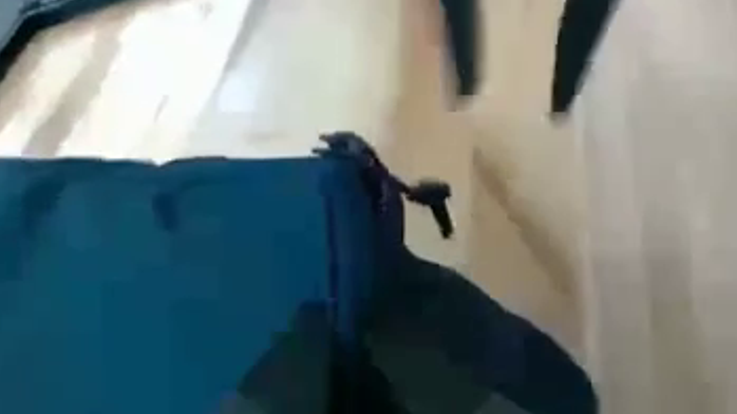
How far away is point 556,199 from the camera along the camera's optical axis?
321mm

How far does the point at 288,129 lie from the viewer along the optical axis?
0.429 m

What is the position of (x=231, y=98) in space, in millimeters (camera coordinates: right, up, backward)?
(-98, 77, -479)

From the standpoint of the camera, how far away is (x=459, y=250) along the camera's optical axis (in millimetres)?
319

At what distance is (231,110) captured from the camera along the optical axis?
1.534 ft

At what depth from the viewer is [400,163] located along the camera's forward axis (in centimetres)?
37.0

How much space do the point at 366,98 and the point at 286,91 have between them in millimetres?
64

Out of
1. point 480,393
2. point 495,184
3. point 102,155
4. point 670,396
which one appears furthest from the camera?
point 102,155

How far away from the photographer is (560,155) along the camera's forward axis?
33.9 cm

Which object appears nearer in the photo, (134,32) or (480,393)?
(480,393)

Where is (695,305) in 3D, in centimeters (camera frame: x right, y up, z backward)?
(11.8, -3.6, -26.7)

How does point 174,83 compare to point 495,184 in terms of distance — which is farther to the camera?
point 174,83

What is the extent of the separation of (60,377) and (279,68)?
352 mm

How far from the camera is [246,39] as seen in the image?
53.1 cm

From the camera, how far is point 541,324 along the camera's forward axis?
0.281m

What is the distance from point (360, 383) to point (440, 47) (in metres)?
0.367

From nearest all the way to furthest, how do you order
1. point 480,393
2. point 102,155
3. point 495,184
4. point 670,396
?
point 480,393 → point 670,396 → point 495,184 → point 102,155

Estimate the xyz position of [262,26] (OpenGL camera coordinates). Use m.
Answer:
(-0.084, 0.143, -0.534)

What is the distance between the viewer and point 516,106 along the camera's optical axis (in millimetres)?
371

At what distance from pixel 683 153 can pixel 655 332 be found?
92 mm

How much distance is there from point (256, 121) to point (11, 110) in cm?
30.3
